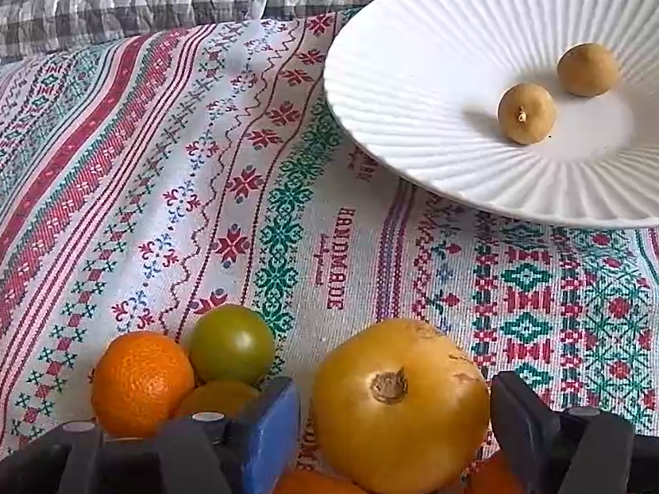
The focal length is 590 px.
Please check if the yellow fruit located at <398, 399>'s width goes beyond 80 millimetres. Nope.
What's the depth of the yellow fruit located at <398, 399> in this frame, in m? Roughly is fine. ~0.15 metres.
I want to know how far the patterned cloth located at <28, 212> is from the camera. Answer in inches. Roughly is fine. ~10 inches.
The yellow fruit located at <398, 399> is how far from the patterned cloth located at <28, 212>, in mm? ~218 millimetres.
